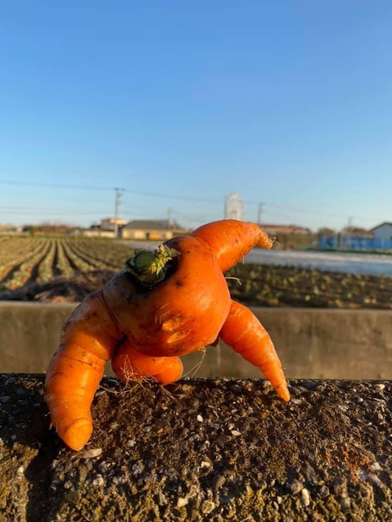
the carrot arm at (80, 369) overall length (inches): 3
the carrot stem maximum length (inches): 1
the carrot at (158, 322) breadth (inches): 6
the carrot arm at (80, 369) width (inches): 1
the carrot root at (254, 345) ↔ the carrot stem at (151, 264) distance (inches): 4
